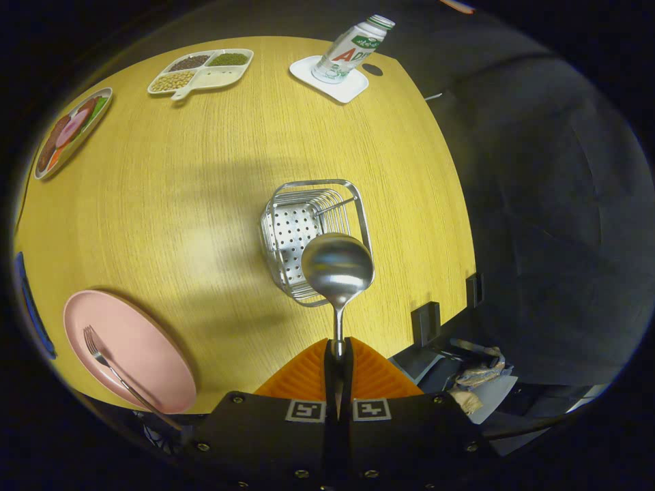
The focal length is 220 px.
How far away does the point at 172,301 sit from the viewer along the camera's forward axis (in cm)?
20.0

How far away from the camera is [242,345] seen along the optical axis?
0.751ft

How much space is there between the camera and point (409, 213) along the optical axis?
13.73 inches

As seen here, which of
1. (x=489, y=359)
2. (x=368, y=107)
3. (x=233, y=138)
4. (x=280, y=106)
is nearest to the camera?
(x=233, y=138)

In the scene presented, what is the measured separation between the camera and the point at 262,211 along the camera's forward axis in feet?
0.826

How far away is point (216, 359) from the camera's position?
21.2cm

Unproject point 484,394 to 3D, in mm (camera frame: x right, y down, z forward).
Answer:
(754, 834, 638)

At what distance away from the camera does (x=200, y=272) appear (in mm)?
218

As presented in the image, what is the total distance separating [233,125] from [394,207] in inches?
10.84

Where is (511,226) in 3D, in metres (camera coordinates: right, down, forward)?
(0.637, -0.085, 0.586)

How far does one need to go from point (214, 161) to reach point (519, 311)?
43.05 inches

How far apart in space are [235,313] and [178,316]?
71 millimetres

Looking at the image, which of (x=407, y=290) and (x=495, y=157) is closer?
(x=407, y=290)

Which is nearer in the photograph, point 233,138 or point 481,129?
point 233,138

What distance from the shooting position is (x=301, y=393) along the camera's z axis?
0.247 feet

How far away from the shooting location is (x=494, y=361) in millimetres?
686

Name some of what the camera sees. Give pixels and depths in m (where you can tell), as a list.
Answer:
- metal spoon [337, 267]
- pink plate [138, 341]
- wire cutlery holder [292, 228]
- metal fork [111, 368]
- bottle [350, 49]
- white coaster [344, 90]: 0.301 m

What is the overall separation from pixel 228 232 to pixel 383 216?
0.217 m
